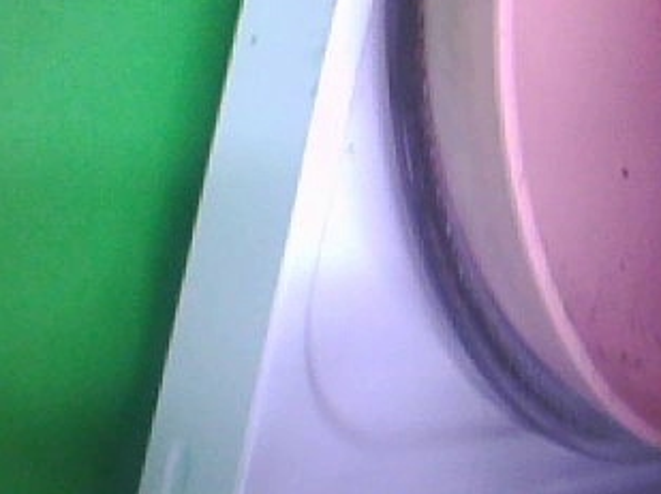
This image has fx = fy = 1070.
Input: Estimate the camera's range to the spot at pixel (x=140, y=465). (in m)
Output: Close to 0.227 m.
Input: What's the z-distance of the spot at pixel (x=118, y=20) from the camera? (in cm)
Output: That's 19.2 cm.
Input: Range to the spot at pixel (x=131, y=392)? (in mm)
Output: Approximately 220 mm.
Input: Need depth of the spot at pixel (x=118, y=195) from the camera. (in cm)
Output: I'd estimate 20.4 cm.
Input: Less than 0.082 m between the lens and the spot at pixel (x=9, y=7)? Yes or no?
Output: no
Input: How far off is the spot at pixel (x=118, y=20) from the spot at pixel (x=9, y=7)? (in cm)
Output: Best guess: 2.1 cm.
